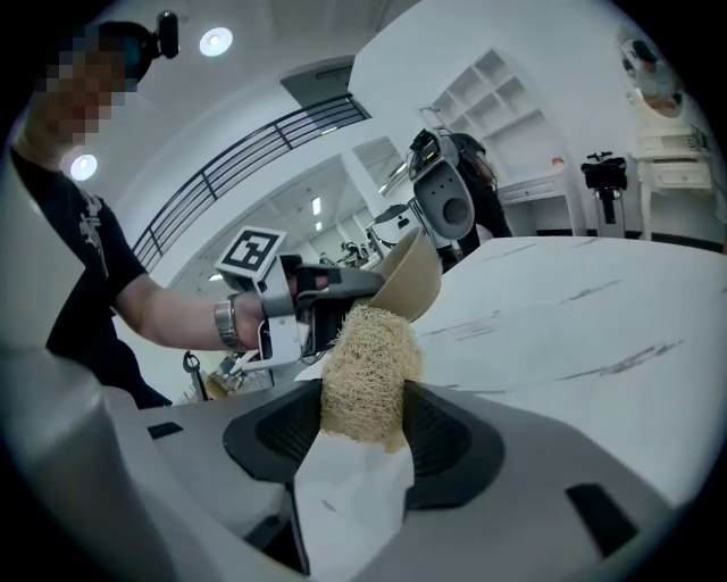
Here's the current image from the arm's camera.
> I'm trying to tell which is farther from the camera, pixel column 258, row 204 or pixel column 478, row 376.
Pixel column 258, row 204
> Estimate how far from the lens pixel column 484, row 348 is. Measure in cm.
19 cm
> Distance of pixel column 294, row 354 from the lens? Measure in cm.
15 cm
